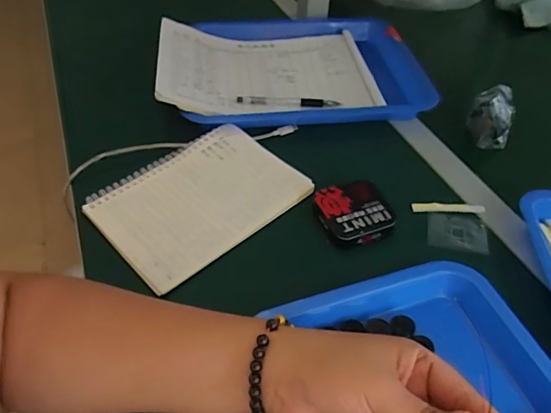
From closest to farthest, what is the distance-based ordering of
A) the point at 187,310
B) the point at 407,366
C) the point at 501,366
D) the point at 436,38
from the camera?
the point at 407,366, the point at 187,310, the point at 501,366, the point at 436,38

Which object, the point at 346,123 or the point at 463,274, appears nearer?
the point at 463,274

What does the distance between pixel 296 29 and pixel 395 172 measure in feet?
0.99

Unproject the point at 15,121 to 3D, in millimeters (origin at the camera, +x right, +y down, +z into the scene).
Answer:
(-941, -306, 1680)

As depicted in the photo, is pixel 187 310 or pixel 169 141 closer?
pixel 187 310

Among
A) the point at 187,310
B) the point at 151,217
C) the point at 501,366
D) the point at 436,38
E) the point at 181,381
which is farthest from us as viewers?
the point at 436,38

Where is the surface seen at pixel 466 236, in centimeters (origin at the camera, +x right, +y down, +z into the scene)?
(19.4, 3.1, 47.2)

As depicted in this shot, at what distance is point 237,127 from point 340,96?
16.5 centimetres

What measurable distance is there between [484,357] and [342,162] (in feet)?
0.86

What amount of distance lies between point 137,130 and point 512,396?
47.3 cm

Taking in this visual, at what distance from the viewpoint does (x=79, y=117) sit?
571mm

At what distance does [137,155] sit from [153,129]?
4.1cm

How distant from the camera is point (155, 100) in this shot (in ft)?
1.76

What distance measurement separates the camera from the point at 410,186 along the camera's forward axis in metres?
0.52

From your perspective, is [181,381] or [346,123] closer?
[181,381]

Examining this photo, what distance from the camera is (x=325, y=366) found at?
0.877 feet

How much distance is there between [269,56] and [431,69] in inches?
16.93

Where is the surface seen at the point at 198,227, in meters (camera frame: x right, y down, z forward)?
(-0.078, 0.021, 0.466)

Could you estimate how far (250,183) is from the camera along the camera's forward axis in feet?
1.65

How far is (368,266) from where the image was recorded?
462 mm

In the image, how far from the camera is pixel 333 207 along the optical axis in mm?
467

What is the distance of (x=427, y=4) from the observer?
2.777ft

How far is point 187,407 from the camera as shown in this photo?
0.31 meters
